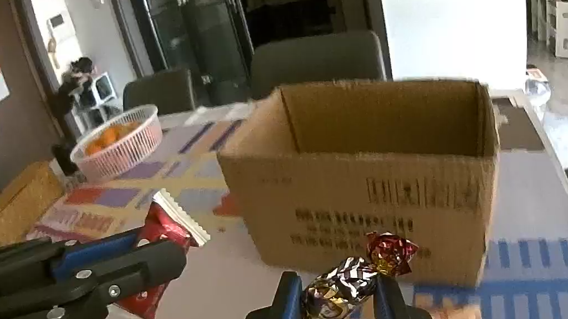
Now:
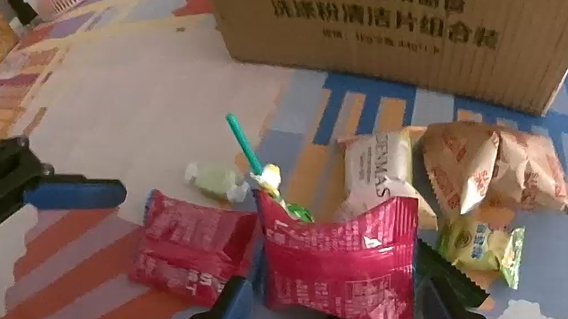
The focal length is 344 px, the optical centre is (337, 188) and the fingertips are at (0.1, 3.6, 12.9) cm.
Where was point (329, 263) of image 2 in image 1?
out of view
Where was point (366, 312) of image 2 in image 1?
out of view
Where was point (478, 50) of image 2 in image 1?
[421, 260]
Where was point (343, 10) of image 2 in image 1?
[334, 242]
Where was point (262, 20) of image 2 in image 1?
[284, 244]
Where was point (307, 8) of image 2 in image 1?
[312, 240]
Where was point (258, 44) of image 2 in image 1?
[282, 257]
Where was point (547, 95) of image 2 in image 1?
[474, 276]
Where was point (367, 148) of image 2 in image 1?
out of view
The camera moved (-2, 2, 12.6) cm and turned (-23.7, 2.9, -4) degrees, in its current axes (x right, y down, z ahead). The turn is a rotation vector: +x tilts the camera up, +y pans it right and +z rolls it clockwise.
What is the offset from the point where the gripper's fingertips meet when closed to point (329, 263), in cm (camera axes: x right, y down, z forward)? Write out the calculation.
Same point in image 1: out of view, so can't triangulate
Depth: about 11.7 cm
Right of the camera = (x - centre x) * depth / focal length = (329 - 337) * 11.7 / 344 = -0.3 cm
Down from the camera = (y - centre y) * depth / focal length = (263 - 188) * 11.7 / 344 = 2.6 cm
From the fingertips = (right, down, depth) - fingertips = (-0.3, 2.6, 11.7) - (0.1, 3.6, 12.9) = (-0.4, -1.0, -1.2) cm
Between the fingers? maybe
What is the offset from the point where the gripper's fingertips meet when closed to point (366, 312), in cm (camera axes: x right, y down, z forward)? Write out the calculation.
Same point in image 1: out of view, so can't triangulate
Depth: about 12.2 cm
Right of the camera: about 1.1 cm
Down from the camera: about 4.6 cm
From the fingertips = (right, down, depth) - fingertips = (1.1, 4.6, 12.2) - (0.1, 3.6, 12.9) = (1.0, 1.0, -0.7) cm
Between the fingers? yes
